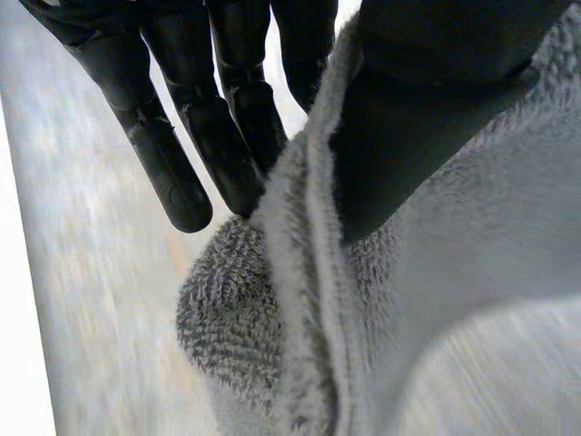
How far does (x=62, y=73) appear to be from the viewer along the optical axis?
0.73 meters

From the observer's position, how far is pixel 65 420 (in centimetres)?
48.5

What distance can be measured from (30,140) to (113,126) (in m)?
0.15

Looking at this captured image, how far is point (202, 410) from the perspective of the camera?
1.617 ft

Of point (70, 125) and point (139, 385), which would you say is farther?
point (70, 125)

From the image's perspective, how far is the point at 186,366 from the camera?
0.52 meters

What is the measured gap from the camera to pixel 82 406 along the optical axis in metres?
0.49

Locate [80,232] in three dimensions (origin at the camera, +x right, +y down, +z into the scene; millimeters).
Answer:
(-355, 20, 595)

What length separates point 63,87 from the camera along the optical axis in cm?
71.4

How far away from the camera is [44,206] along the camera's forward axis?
24.11 inches

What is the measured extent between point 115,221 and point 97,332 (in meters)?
0.18

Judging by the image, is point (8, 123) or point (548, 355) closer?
point (548, 355)

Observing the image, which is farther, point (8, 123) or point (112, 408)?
point (8, 123)

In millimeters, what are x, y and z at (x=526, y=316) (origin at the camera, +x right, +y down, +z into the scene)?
(375, 153, 564)

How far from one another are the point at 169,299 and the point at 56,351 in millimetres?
173

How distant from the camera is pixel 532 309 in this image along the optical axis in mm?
569

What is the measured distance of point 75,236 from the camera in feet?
1.95

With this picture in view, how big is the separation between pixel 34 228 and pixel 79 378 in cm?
26.5

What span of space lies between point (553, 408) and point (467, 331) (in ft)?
0.49

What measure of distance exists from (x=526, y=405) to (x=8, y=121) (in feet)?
3.33

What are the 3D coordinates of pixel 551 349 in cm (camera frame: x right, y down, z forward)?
(40.1, 19.8, 54.5)
